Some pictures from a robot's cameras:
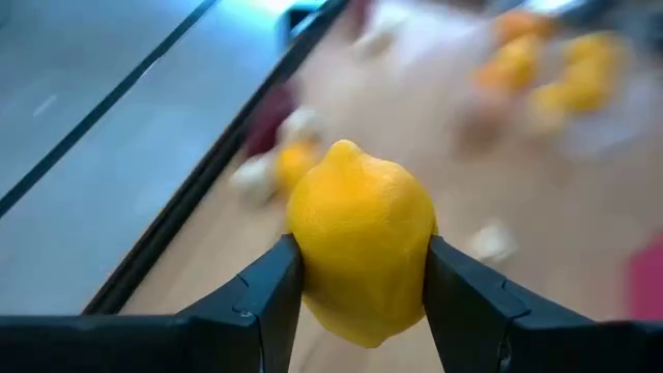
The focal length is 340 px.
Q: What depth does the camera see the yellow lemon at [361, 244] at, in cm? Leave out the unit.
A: 8.8
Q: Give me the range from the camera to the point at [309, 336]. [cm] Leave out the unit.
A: 32.0
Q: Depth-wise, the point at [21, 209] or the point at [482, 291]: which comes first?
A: point at [482, 291]
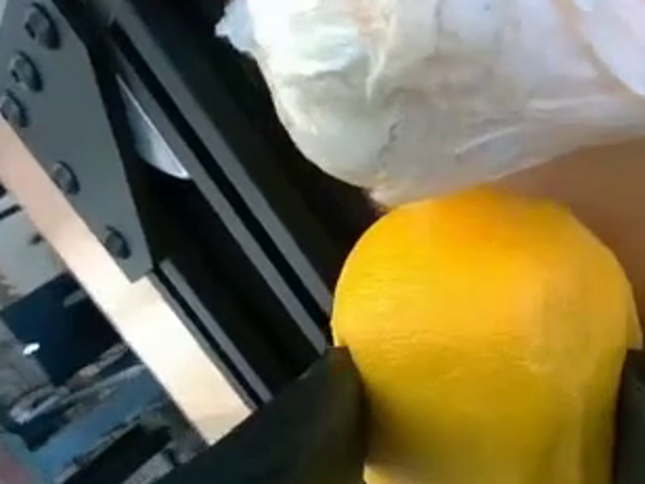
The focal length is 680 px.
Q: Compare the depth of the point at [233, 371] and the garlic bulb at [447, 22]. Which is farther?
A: point at [233, 371]
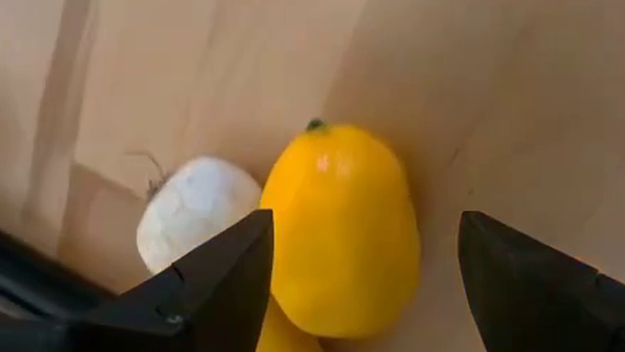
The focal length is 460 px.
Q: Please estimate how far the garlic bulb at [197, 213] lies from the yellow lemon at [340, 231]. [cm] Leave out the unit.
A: 5.3
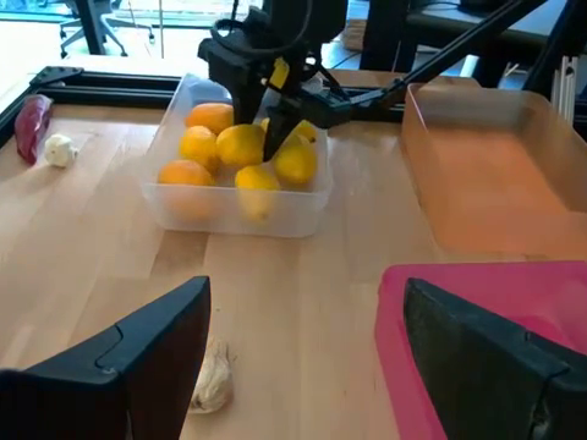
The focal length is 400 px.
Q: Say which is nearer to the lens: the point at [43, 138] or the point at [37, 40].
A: point at [43, 138]
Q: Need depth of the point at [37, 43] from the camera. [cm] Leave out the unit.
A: 274.8
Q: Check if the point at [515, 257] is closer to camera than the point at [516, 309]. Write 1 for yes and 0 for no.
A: 0
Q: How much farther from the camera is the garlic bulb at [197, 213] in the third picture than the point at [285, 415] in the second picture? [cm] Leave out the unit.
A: 8.0
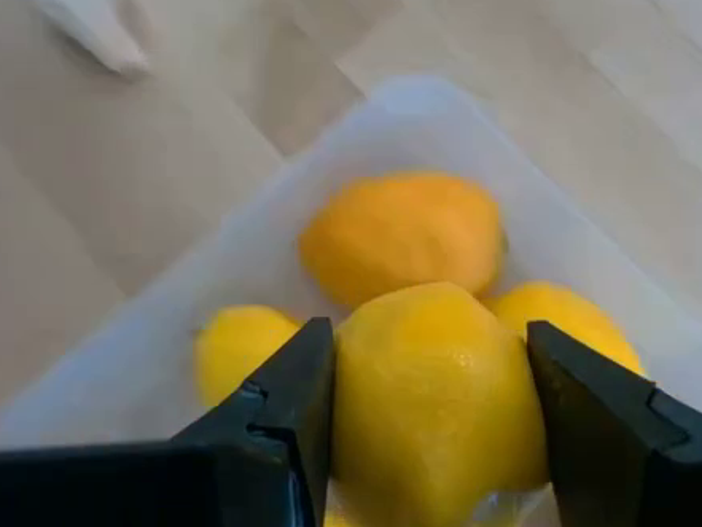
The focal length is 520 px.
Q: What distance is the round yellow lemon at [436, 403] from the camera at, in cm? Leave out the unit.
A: 8.2
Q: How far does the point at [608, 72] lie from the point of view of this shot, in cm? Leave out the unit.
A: 23.5
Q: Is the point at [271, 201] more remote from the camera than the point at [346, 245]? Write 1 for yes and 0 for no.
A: 1
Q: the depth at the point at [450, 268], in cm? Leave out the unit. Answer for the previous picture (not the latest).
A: 31.4
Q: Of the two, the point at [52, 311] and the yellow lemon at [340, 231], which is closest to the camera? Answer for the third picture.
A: yellow lemon at [340, 231]
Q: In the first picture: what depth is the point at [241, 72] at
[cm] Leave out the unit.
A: 164.9
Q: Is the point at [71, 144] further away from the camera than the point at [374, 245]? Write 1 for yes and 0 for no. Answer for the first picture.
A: 1
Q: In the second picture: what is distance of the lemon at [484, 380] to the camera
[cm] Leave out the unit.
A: 8.7
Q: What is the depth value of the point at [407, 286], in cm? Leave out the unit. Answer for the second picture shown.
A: 9.2
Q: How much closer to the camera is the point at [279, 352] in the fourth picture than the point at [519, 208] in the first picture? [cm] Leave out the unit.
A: 5.3
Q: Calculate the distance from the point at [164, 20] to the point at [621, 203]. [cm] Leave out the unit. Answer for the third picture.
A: 17.1
